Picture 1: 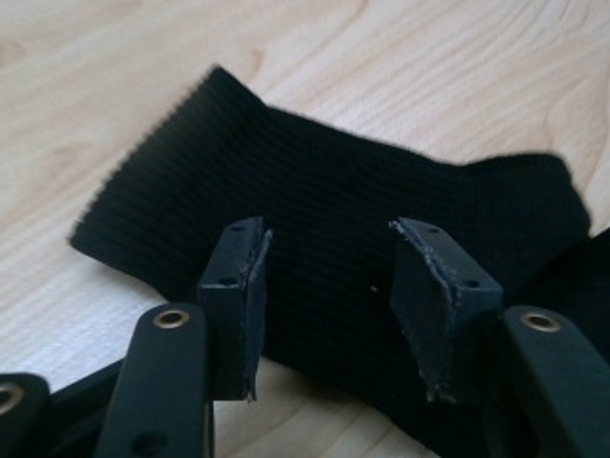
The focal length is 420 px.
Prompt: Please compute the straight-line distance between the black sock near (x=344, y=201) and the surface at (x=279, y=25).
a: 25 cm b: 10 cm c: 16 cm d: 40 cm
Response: b

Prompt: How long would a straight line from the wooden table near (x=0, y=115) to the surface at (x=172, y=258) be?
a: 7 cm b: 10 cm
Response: b

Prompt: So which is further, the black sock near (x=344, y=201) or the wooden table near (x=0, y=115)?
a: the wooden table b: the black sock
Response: a

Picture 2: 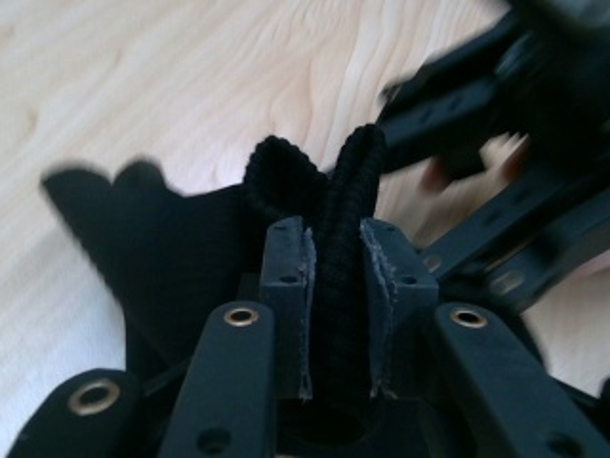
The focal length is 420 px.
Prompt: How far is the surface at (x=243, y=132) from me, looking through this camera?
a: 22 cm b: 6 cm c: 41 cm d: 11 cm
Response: a

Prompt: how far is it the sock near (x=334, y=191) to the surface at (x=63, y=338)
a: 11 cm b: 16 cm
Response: a

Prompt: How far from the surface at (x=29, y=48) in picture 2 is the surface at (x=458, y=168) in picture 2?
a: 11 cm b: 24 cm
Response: b

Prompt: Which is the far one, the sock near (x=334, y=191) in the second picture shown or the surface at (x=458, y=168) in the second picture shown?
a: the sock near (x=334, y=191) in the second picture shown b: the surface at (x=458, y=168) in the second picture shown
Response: b

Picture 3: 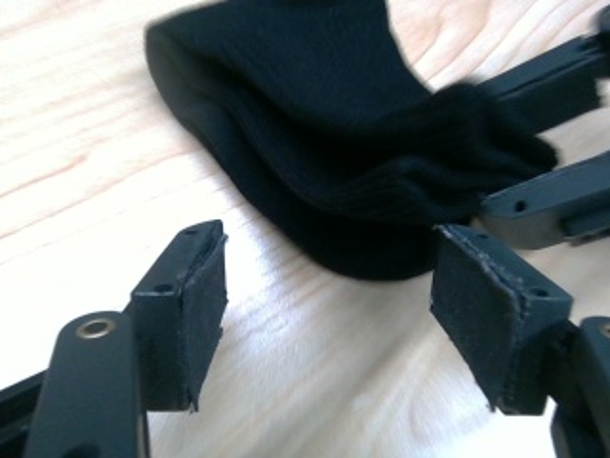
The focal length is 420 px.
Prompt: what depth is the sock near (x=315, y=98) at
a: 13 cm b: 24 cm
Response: a

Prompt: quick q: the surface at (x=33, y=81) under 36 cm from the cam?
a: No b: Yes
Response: b

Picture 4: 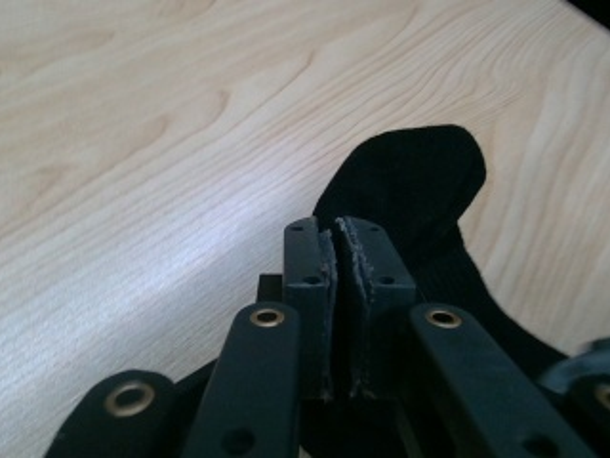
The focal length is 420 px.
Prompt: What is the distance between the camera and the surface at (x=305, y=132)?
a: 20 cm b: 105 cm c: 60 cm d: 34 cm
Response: a

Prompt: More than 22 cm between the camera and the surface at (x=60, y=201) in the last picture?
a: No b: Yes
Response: a

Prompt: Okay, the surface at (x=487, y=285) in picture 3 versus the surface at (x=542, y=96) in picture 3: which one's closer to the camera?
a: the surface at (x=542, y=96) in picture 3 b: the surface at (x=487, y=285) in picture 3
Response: b

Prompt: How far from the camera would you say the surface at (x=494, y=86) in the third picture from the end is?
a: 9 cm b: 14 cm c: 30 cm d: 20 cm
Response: b

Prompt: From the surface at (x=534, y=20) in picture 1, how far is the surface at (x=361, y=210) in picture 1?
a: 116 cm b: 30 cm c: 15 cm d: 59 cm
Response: c

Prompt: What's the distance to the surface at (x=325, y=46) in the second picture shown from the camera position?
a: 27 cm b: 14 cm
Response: a

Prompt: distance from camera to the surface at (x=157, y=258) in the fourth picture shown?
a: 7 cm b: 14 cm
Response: b

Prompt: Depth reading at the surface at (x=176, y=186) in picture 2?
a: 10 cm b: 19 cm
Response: b

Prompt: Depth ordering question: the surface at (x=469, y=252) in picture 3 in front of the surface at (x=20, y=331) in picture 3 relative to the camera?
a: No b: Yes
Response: b

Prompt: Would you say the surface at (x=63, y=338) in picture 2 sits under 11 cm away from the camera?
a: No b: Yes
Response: a

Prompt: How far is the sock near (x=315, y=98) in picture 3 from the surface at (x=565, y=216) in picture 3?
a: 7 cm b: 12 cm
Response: a

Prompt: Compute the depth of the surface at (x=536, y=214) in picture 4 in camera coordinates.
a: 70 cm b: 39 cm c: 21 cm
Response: c

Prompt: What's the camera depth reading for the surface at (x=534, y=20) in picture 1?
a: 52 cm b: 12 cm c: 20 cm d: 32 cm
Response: c

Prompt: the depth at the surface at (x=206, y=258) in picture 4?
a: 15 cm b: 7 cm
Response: a

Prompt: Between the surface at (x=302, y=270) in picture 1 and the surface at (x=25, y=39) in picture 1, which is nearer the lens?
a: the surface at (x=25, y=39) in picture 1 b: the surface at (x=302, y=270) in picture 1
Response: b

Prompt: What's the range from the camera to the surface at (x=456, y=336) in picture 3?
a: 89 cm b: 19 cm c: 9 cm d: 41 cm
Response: c

